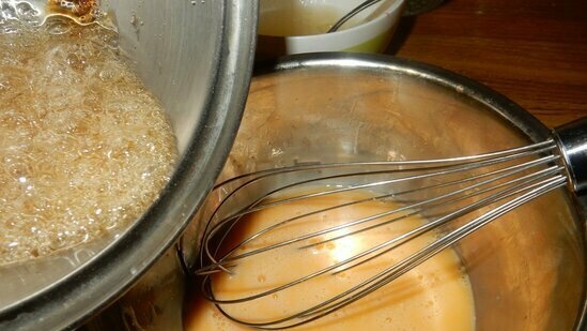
Work out how far the wire whisk located at <388, 180> is from the camera's viewpoint. Measure in centimeters. Return JSON.
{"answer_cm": 39.7}

